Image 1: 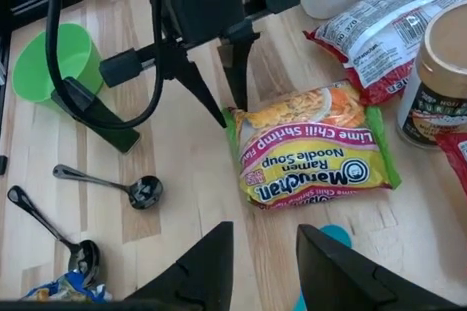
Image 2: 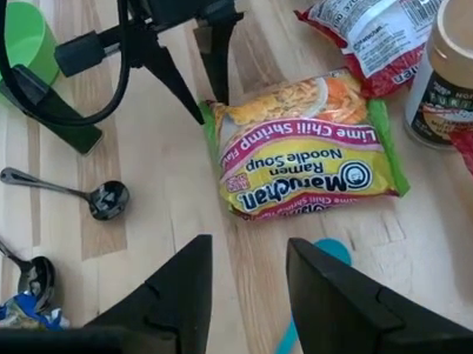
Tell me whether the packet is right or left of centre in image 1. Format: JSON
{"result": "right"}

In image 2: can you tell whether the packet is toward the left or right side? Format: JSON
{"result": "right"}

